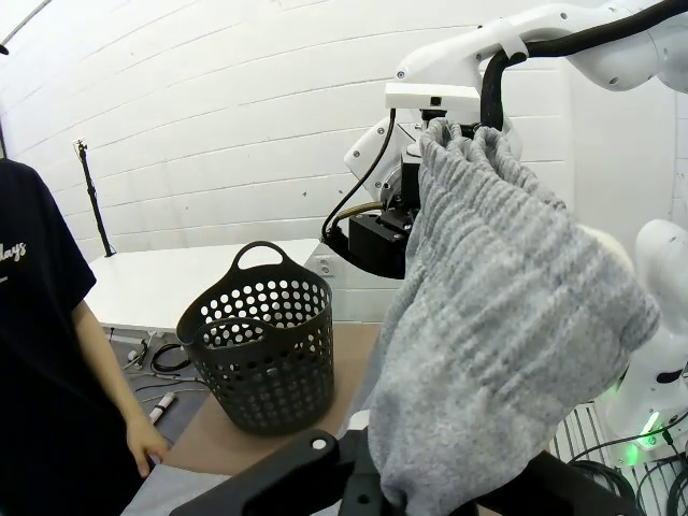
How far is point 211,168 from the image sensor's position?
72.41 inches

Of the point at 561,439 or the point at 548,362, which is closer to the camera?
the point at 548,362

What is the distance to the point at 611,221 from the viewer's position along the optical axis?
145.1cm

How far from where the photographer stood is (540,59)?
1.341m

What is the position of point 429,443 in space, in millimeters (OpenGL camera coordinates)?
(18, -37, -72)

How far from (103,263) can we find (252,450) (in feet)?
4.581

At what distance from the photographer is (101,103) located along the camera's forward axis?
182.9cm

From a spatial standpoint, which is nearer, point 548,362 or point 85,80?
point 548,362

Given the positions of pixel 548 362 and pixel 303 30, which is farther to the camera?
pixel 303 30

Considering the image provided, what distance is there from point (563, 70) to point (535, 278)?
1.694m

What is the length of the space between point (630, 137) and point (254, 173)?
5.687ft

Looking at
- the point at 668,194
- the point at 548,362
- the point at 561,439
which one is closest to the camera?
the point at 548,362

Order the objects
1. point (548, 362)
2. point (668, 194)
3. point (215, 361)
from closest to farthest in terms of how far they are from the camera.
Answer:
1. point (548, 362)
2. point (215, 361)
3. point (668, 194)

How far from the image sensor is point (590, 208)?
1.456m

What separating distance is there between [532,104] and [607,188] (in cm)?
49.3

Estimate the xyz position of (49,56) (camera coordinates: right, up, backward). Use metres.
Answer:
(-1.921, 1.353, -1.750)

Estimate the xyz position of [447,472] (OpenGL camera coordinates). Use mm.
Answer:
(21, -42, -68)

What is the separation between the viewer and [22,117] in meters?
1.986

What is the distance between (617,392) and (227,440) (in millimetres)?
737

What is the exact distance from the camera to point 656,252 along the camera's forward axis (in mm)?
468

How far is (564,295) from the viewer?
6.6cm

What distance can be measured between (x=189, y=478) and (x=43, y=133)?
2.668 meters

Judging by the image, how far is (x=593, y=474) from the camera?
1.652 ft
